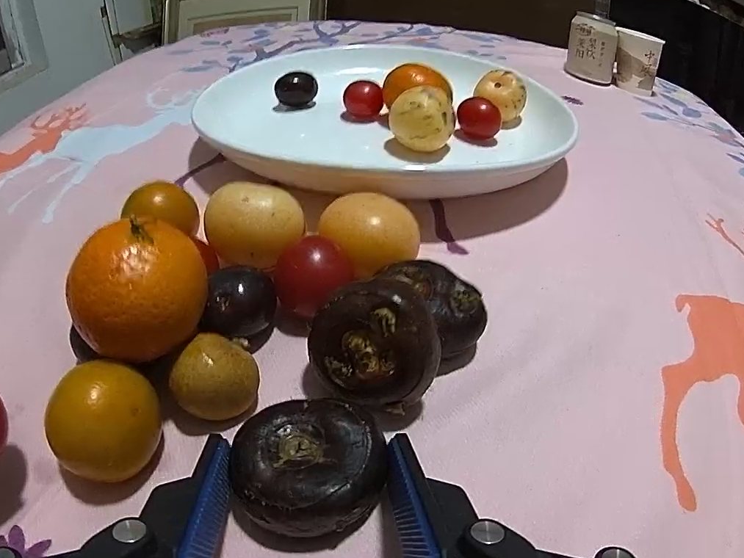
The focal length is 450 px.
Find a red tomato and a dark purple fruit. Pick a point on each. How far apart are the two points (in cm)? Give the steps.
Red tomato: at (311, 267), depth ≈ 15.9 cm
Dark purple fruit: at (307, 469), depth ≈ 10.6 cm
Gap across the image ≈ 5.6 cm
Depth gap = 15.9 − 10.6 = 5.3 cm
Straight-line distance = √(gap across the image² + depth gap²) = √(5.6² + 5.3²) = 7.7 cm
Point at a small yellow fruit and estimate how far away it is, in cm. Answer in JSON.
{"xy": [421, 118], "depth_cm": 22.6}
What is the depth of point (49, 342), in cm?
17.5
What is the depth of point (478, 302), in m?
0.150
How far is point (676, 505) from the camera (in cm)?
10.4
